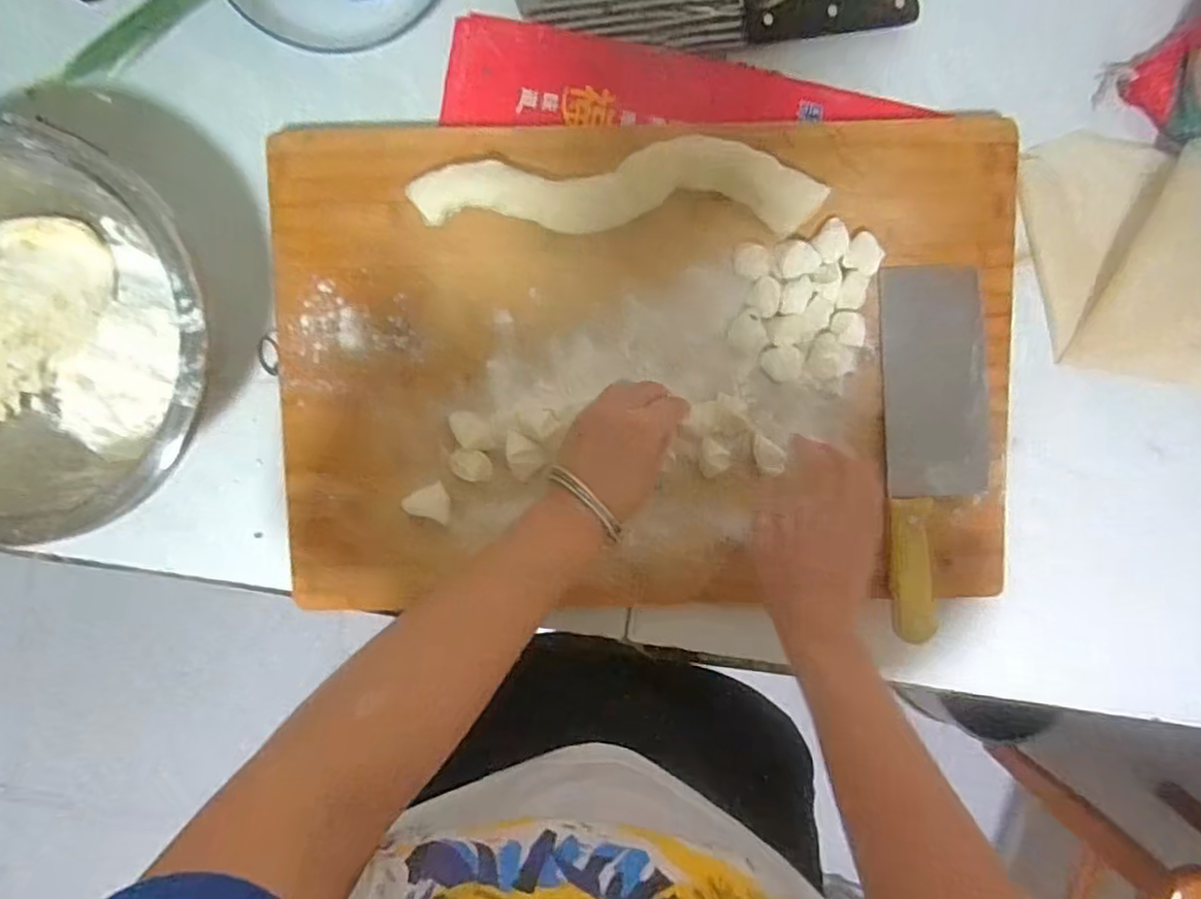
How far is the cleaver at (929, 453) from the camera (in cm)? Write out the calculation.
Opposite edges: (914, 264), (926, 642)
Real size ≈ 29.3 cm
Apparent size = √((926 - 914)² + (642 - 264)²) = 378 px
Focal length ≈ 660 px
Depth = focal length × real size / apparent size = 660 × 29.3 / 378 = 51.2 cm
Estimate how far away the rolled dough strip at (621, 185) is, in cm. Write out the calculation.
Opposite edges: (413, 179), (830, 187)
Real size ≈ 30.6 cm
Apparent size = √((830 - 413)² + (187 - 179)²) = 417 px
Depth = focal length × real size / apparent size = 660 × 30.6 / 417 = 48.4 cm
